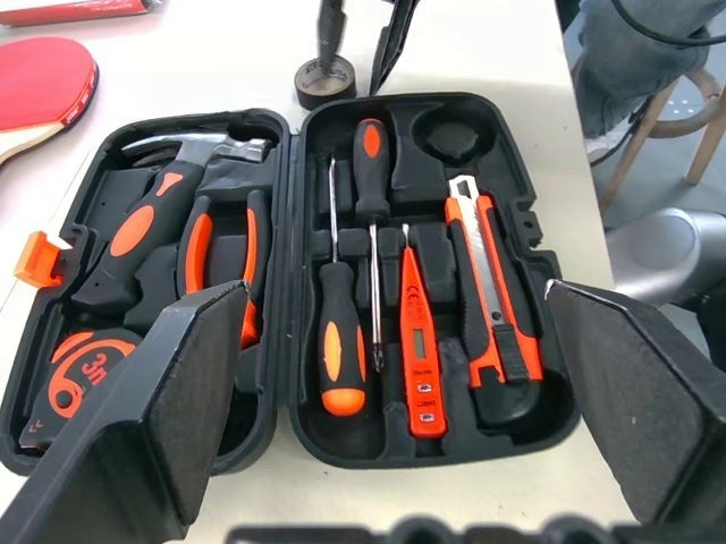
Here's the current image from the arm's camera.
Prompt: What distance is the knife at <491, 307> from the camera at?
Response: About 23.4 centimeters

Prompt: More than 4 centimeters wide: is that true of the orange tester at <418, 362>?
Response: No

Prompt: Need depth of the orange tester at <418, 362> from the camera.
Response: About 21.7 centimeters

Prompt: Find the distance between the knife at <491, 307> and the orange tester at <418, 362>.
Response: About 5.1 centimeters

